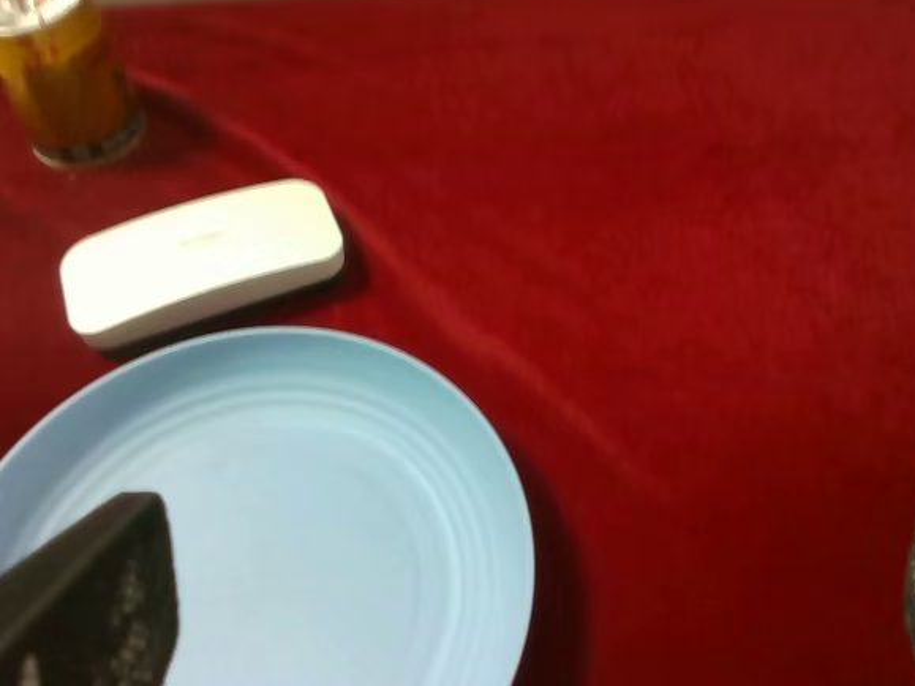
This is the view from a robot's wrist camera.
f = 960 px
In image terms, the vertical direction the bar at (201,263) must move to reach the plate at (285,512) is down.
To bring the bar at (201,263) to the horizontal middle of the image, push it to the right.
